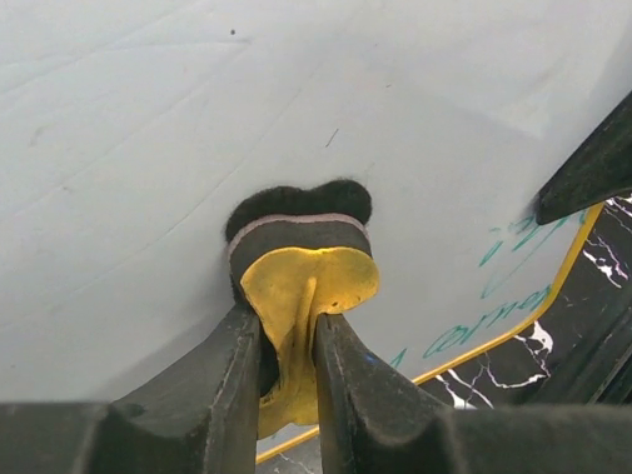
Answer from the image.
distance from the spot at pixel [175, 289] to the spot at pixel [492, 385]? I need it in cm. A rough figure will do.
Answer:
It's about 27 cm.
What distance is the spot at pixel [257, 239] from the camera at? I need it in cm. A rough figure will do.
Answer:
Approximately 12 cm.
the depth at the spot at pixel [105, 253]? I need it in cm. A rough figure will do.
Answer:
Around 12 cm.
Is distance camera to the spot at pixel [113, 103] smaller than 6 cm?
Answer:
no
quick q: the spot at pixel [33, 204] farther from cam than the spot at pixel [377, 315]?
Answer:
no
